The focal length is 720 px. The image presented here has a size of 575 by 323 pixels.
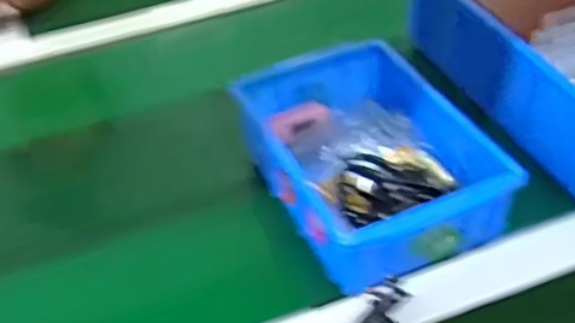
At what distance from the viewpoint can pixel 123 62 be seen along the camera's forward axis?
106.7 centimetres

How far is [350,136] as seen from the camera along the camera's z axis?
0.589 meters

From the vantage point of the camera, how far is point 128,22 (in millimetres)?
797

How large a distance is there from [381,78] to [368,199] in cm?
12.2

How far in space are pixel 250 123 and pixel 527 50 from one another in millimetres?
207

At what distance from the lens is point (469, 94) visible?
63.4 cm

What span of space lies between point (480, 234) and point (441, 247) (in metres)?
0.030

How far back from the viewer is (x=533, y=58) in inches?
20.28

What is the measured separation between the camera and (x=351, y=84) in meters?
0.597

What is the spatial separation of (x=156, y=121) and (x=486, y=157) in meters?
0.716

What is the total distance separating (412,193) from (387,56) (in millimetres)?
146

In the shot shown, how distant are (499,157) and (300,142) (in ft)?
0.561

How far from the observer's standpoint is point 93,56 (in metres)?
1.078

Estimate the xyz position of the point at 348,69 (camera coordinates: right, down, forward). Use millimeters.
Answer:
(51, -73, 596)

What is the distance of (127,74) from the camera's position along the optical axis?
1082 millimetres

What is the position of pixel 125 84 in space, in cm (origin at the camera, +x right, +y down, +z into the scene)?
(-23.9, -11.0, 109.6)

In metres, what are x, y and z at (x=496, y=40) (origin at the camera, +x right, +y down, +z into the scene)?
(0.158, -0.090, 0.555)

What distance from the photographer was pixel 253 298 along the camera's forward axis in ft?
2.435
